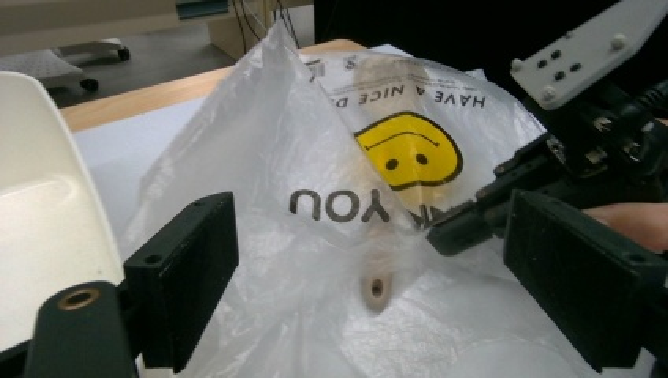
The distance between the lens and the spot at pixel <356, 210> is 27.9 cm.
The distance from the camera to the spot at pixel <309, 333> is 21.6 cm.
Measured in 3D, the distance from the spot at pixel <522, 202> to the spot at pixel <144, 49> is 222.4 cm.
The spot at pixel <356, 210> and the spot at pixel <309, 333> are 10.3 cm apart.
